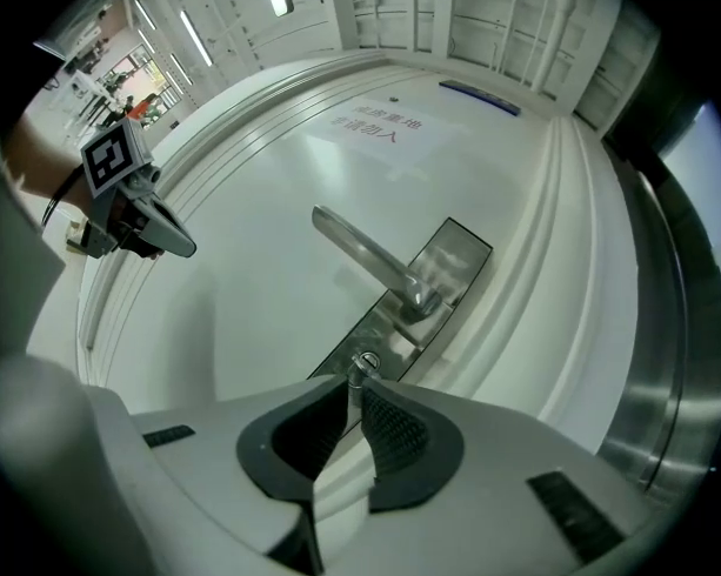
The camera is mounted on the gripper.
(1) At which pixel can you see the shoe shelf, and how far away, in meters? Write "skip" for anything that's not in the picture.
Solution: skip
(2) Give a pixel on a key, and its distance along the optical axis in meters. Write "skip" for anything that's not in the picture.
Solution: (360, 366), 0.17 m
(3) Point to the handle, then give the depth in meters. Write "skip" for anything that's not in the picture.
Solution: (364, 256), 0.14 m
